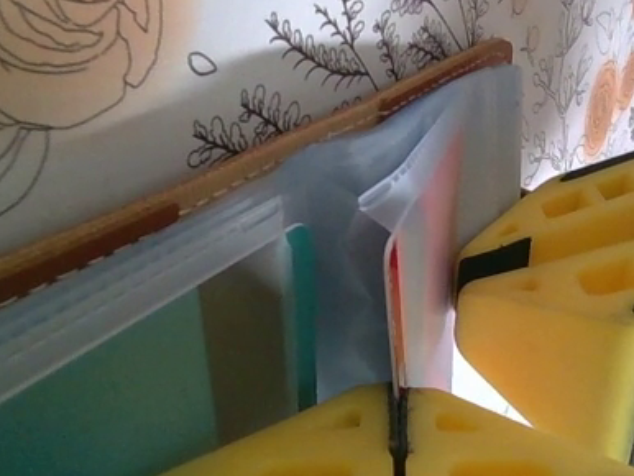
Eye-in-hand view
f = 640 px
(1) Point x=376, y=292 is how far from point x=486, y=274, in meters? A rough figure will do. Format: JSON
Solution: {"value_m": 0.05}
(2) the depth at point x=376, y=292, in meters? A rough figure will do. Format: JSON
Solution: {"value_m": 0.10}
(3) How far away from the viewer does point x=30, y=201 sit, in meters? A rough figure will do. Format: JSON
Solution: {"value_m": 0.07}
(4) Point x=97, y=278 is how far from point x=357, y=468, in meters? A rough figure will do. Format: JSON
Solution: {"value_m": 0.03}
(5) Would you say point x=486, y=274 lies more than 0.28 metres from where the camera is? Format: JSON
Solution: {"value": false}
(6) Depth check: which is nearer the camera, point x=306, y=77 or point x=357, y=468? Format: JSON
Solution: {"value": "point x=357, y=468"}
(7) Say the depth of point x=97, y=278. I need it in meters. A rough figure will do. Format: JSON
Solution: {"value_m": 0.07}
(8) Estimate the camera's range to point x=317, y=452. I need it in meters. A rough figure will do. Format: JSON
Solution: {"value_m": 0.07}
